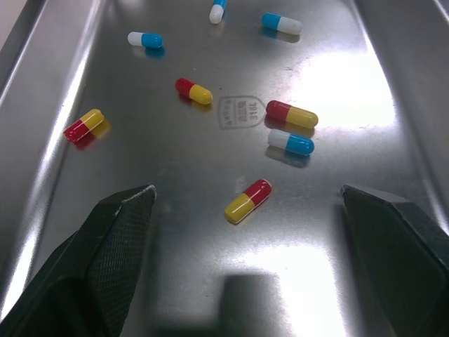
> closer to camera: the red-yellow capsule at (257, 192) or the blue-white capsule at (150, 40)? Reply in plain English.
It looks like the red-yellow capsule is nearer.
> Tell me how long the red-yellow capsule at (257, 192) is, end to end. Measure in inches. Reply in plain English.
Roughly 0.8 in.
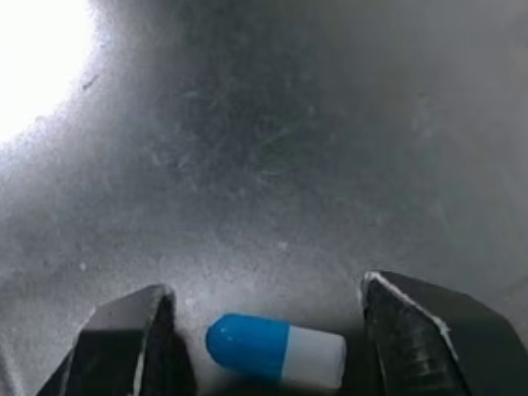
> Tell me how long the capsule at (272, 350) is, end to end. Measure in inches. Reply in plain English.
Roughly 0.8 in.
